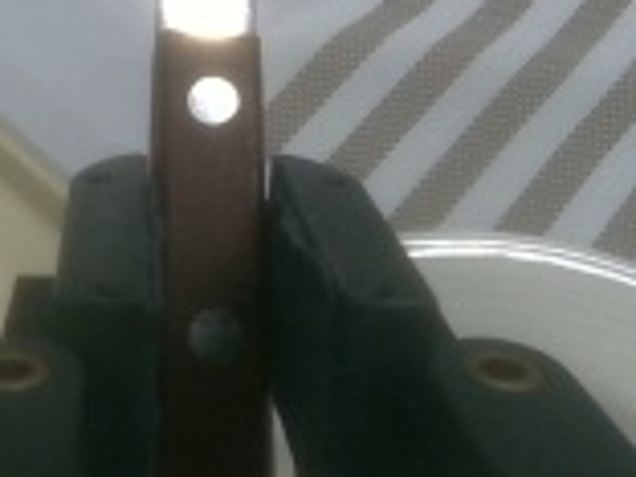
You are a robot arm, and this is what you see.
**Depth check: which is nearer the camera, point column 556, row 2 or point column 193, row 87?
A. point column 193, row 87 B. point column 556, row 2**
A

**Depth check: which is nearer the camera, point column 250, row 59 or point column 14, row 79?
A. point column 14, row 79 B. point column 250, row 59**
B

**Depth check: which is nearer the camera, point column 324, row 450 or point column 601, row 108?
A. point column 324, row 450 B. point column 601, row 108**
A

**What distance separates point column 442, row 377 from the camera?
A. 12.8 centimeters B. 4.0 centimeters C. 2.2 centimeters D. 7.1 centimeters**
D

**What's the straight distance from point column 601, row 108 over to point column 324, row 450?
A. 11.7 centimeters B. 22.7 centimeters**
B

**So how far is point column 250, row 59 from point column 14, row 79?
A. 10.2 centimeters B. 17.1 centimeters**
B

